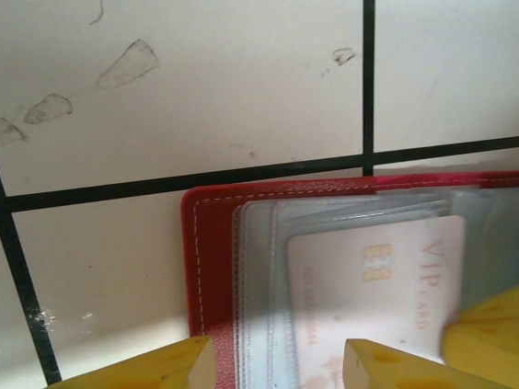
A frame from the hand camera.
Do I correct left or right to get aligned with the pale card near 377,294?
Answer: That's right.
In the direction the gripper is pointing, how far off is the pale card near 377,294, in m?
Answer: 0.025 m.
